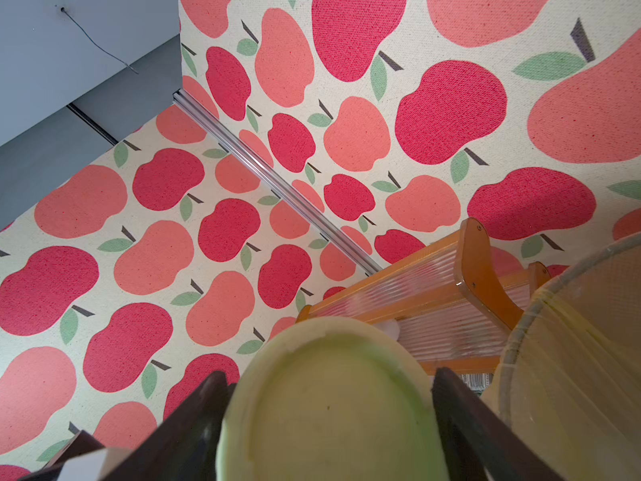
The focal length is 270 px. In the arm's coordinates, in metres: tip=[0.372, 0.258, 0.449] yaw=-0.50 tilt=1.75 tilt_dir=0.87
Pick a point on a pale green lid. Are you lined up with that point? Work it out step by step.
Pale green lid: at (331, 411)
Where the gripper would land if lowered straight down: (328, 385)
Offset right in the picture ≈ -0.003 m
Offset up in the picture ≈ -0.005 m
Picture right, in the arm's axes = (cos(yaw), sin(yaw)) = (cos(-0.50), sin(-0.50)) = (0.878, -0.479)
Picture up, in the arm's axes = (-sin(yaw), cos(yaw)) = (0.479, 0.878)
Move = offset right × picture right + offset up × picture up = -0.003 × (0.878, -0.479) + (-0.005) × (0.479, 0.878) = (-0.005, -0.003) m
Goal = tip + move = (0.372, 0.258) + (-0.005, -0.003) = (0.367, 0.255) m
Distance to move = √((-0.005)² + (-0.003)²) = 0.006 m
Lined up (within 0.02 m)? 0.006 < 0.02, so yes
